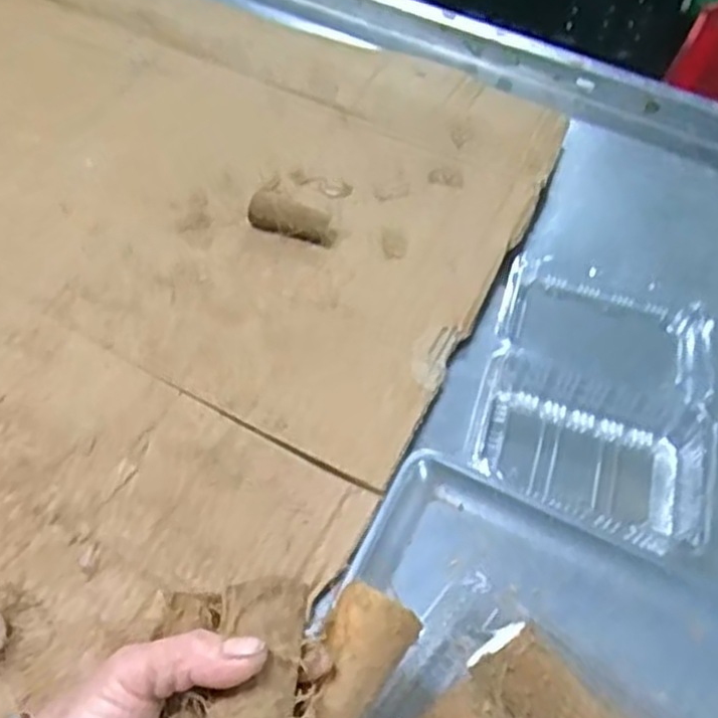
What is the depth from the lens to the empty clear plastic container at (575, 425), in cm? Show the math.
Edges: (481, 374), (717, 451)
Real size across the view ~ 20.5 cm
Size in pixels = sqrt((717 - 481)**2 + (451 - 374)**2) = 248 px
Focal length ~ 800 px
Depth = focal length * real size / size in pixels = 800 * 20.5 / 248 = 66.1 cm
